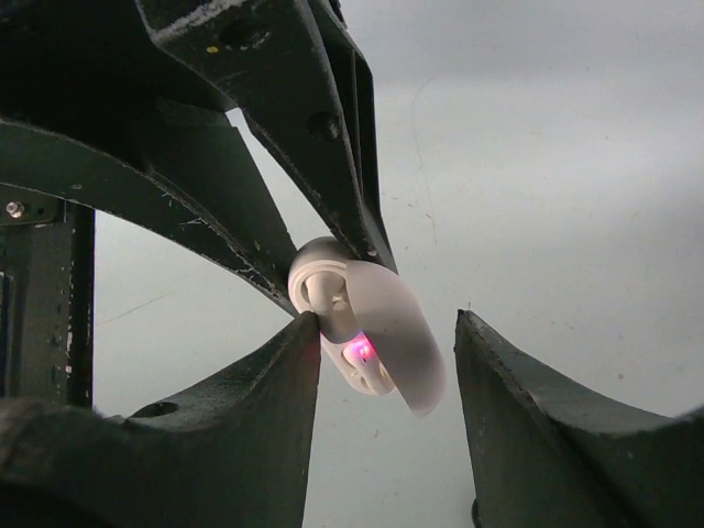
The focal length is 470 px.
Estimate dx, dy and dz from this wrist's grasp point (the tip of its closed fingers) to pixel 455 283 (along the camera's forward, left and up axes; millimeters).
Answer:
(261, -80, 1)

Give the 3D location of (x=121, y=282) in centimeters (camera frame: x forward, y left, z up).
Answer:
(44.0, 20.5, -1.6)

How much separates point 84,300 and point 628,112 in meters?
0.529

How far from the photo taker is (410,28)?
45.8 centimetres

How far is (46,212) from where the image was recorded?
17.68 inches

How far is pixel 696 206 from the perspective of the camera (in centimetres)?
40.1

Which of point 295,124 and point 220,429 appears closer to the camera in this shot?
point 220,429

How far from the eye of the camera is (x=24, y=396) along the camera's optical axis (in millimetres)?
427

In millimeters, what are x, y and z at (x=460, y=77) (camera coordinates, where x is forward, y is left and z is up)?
(444, -104, 178)

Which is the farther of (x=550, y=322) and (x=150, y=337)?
(x=150, y=337)

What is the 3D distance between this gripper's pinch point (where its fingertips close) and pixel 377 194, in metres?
0.045

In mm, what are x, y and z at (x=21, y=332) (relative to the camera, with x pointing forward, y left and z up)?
(437, 289, -61)

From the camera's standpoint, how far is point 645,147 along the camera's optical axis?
415mm

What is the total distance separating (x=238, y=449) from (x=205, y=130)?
9.9 cm

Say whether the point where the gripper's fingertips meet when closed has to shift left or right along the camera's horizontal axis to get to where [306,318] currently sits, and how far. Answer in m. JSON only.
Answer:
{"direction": "left", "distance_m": 0.024}

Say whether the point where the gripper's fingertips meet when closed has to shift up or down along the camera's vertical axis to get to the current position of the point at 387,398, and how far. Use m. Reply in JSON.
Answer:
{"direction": "down", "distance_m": 0.096}

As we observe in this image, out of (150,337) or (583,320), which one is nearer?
(583,320)

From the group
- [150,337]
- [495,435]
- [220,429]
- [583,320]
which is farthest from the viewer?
[150,337]

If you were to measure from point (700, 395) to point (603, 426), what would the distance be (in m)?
0.419

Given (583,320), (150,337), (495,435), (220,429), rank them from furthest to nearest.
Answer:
1. (150,337)
2. (583,320)
3. (495,435)
4. (220,429)

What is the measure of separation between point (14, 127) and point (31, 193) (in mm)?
442

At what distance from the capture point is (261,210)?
153 mm

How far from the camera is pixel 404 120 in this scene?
1.449ft

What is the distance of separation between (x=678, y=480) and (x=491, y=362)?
59 millimetres

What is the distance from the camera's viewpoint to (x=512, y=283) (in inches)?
15.96

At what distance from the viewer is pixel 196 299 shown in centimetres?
43.0

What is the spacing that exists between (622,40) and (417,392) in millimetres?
453
